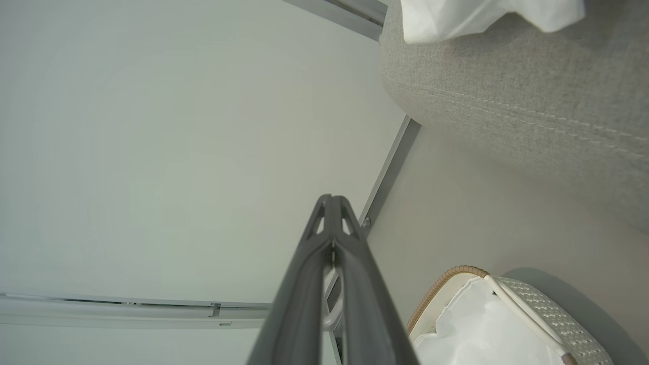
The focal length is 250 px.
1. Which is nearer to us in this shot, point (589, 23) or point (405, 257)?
Point (589, 23)
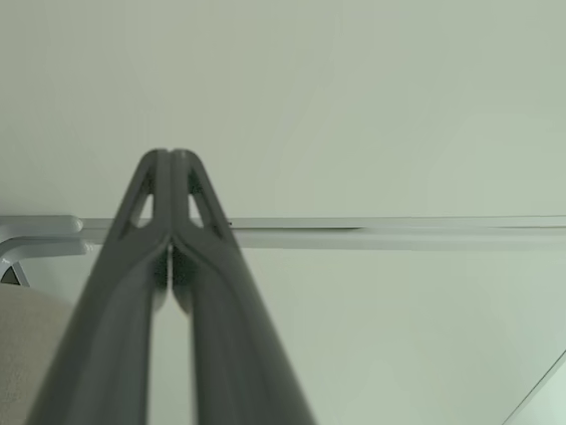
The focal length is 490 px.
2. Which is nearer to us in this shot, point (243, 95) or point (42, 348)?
Point (42, 348)
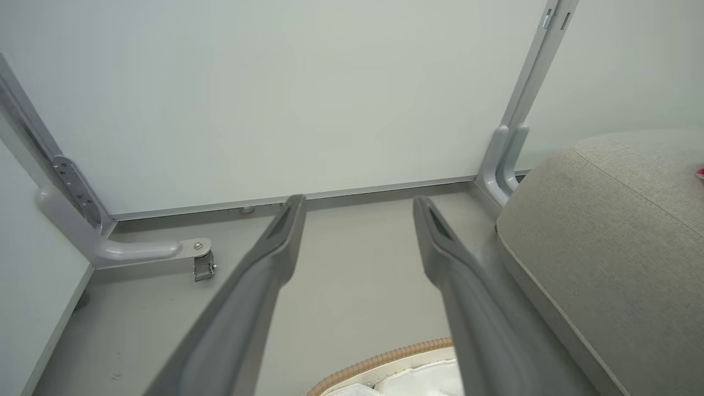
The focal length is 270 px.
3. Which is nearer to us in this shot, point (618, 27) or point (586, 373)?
Point (586, 373)
